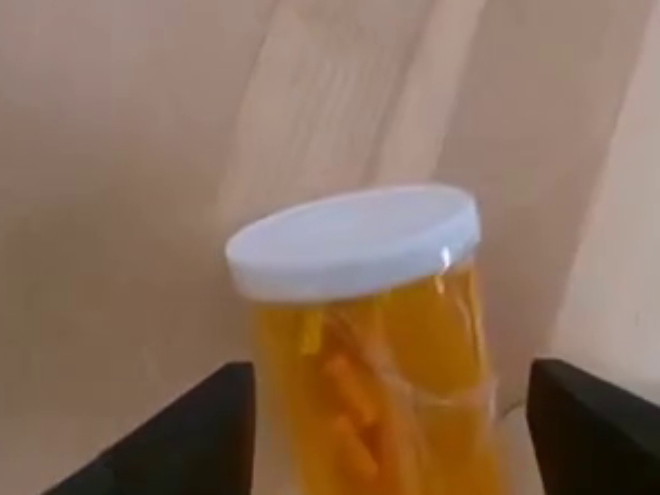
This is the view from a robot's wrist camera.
Work out how far the surface at [643, 442] is from the camera's viewpoint. 77 millimeters.
What's the depth of the surface at [210, 478] in this frame? 84 millimeters.
Check whether the distance from the camera to the surface at [561, 43] is below 91 millimeters. No.
depth of the surface at [312, 265] 117 millimeters.
Let me know the depth of the surface at [310, 480]. 130 millimeters.
